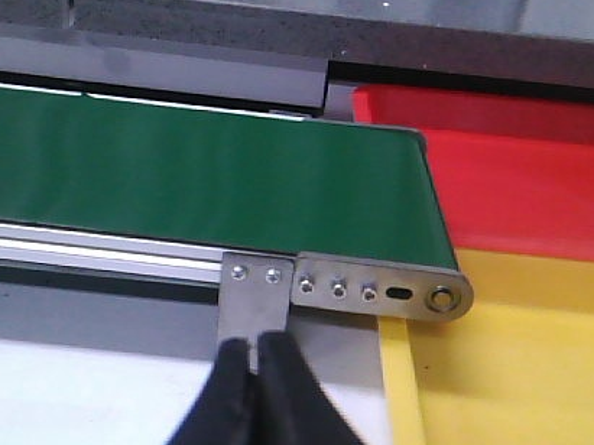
Query: Fingertips: closer than 10 centimetres to the yellow tray seen at (554, 412)?
Result: No.
